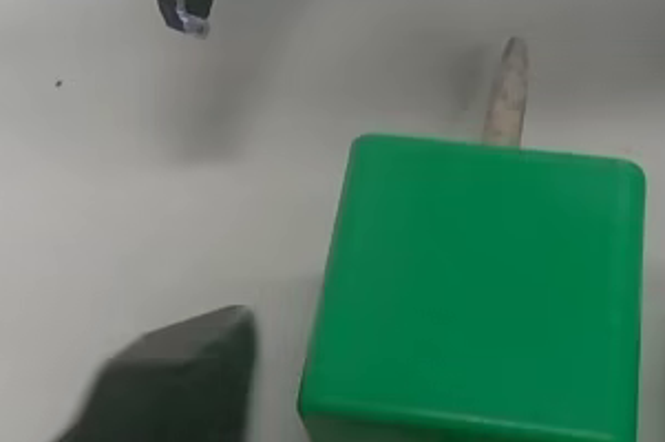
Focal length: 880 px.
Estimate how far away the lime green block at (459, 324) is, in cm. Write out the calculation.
Real span ≈ 2.8 cm
Edges: (322, 304), (637, 351)
Span in pixels = √((637 − 322)² + (351 − 304)²) = 318 px
Distance from the camera = focal length × real span ÷ span in pixels = 880 × 2.8 ÷ 318 = 7.7 cm
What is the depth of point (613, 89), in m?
0.123
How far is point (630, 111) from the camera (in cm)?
12.1
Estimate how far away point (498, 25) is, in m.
0.131
